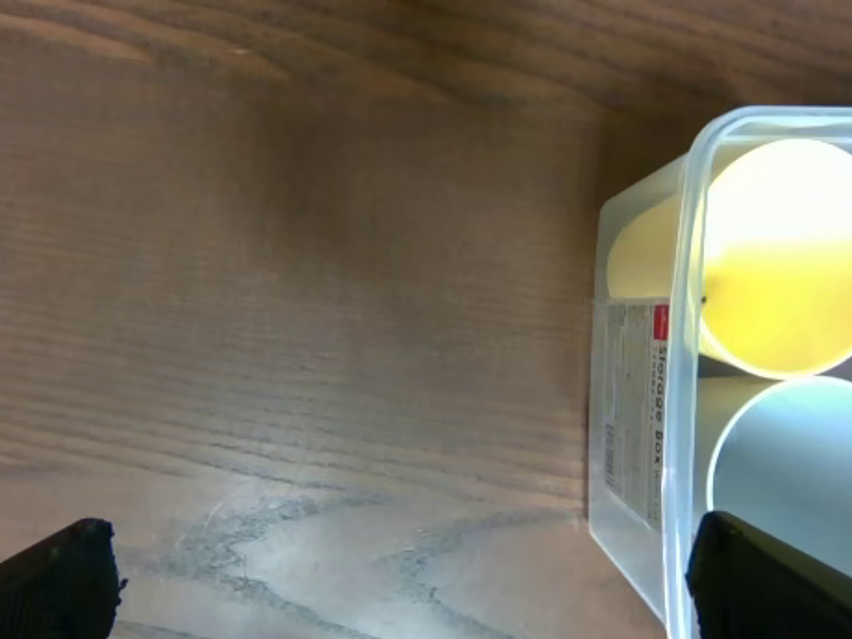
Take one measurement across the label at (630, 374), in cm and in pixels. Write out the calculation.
True size ~ 8.3 cm
Edge pixels: (626, 507), (633, 300)
Apparent size = sqrt((633 - 626)**2 + (507 - 300)**2) = 207 px
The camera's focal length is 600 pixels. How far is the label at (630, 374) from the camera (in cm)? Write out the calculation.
Distance = focal length * true size / apparent size = 600 * 8.3 / 207 = 24.1 cm
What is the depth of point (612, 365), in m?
0.257
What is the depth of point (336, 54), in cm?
26.5
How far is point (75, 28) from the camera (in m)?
0.255
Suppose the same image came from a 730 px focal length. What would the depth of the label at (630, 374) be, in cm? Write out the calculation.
Distance = focal length * true size / apparent size = 730 * 8.3 / 207 = 29.3 cm
